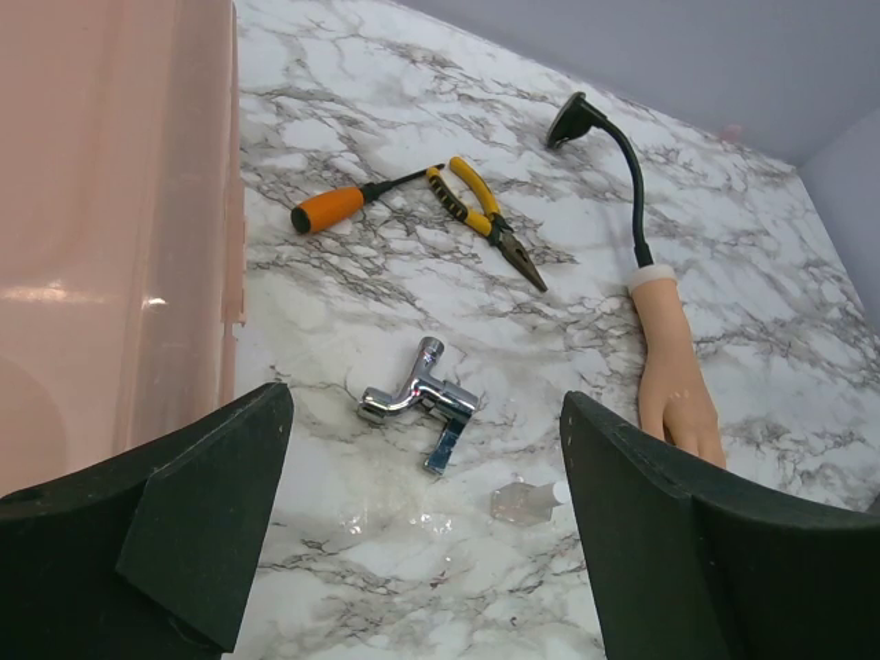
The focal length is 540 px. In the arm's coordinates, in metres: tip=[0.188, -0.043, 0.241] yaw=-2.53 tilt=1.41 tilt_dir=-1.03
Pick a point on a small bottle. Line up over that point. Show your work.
Small bottle: at (524, 505)
Spot straight below the gripper: (276, 537)
Offset right in the image: about 0.163 m
Offset up in the image: about 0.029 m
Image right, in the arm's axes = (cos(yaw), sin(yaw)) = (cos(-2.53), sin(-2.53)) = (-0.819, -0.574)
Image up, in the arm's axes = (-sin(yaw), cos(yaw)) = (0.574, -0.819)
Move = offset right * image right + offset up * image up = 0.163 * (-0.819, -0.574) + 0.029 * (0.574, -0.819) = (-0.117, -0.117) m
Target = tip + move = (0.188, -0.043) + (-0.117, -0.117) = (0.071, -0.160) m
Distance to move = sqrt((-0.117)^2 + (-0.117)^2) = 0.165 m
Lined up before the move (within 0.02 m)? 0.165 >= 0.02, so no
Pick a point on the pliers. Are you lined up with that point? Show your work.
Pliers: at (490, 226)
Spot straight below the gripper: (276, 537)
Offset right in the image: about 0.155 m
Offset up in the image: about 0.292 m
Image right, in the arm's axes = (cos(yaw), sin(yaw)) = (cos(-2.53), sin(-2.53)) = (-0.819, -0.574)
Image up, in the arm's axes = (-sin(yaw), cos(yaw)) = (0.574, -0.819)
Move = offset right * image right + offset up * image up = 0.155 * (-0.819, -0.574) + 0.292 * (0.574, -0.819) = (0.041, -0.328) m
Target = tip + move = (0.188, -0.043) + (0.041, -0.328) = (0.229, -0.371) m
Distance to move = sqrt(0.041^2 + (-0.328)^2) = 0.331 m
Lined up (within 0.02 m)? 0.331 >= 0.02, so no
